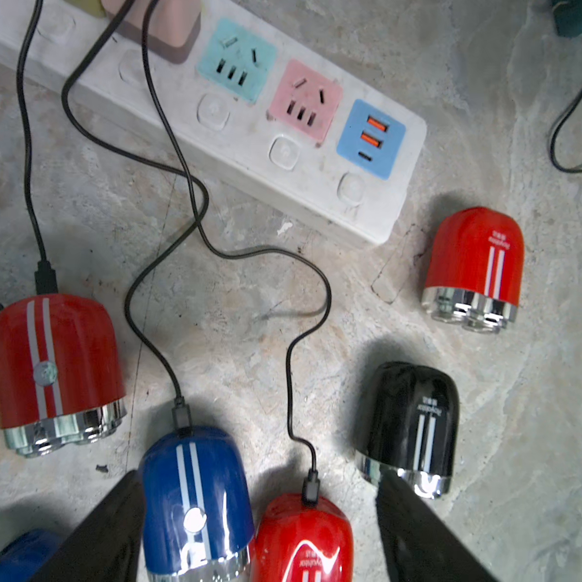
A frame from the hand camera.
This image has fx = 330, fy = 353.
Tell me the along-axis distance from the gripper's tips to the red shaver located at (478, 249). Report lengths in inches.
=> About 4.8 in
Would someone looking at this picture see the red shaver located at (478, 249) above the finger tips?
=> Yes
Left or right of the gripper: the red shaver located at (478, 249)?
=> Right
